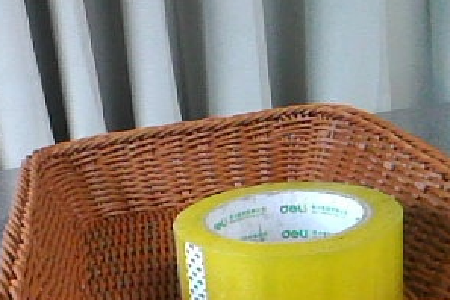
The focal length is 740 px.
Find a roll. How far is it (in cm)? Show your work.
Pixel: (290, 256)
Edge pixels: (177, 269), (402, 234)
Apparent size = sqrt((402 - 177)**2 + (269 - 234)**2) = 228 px
True size ~ 10.5 cm
Depth = focal length * true size / apparent size = 740 * 10.5 / 228 = 34.1 cm
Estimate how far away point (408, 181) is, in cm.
42.6
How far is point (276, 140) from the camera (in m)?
0.549
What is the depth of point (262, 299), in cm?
32.9
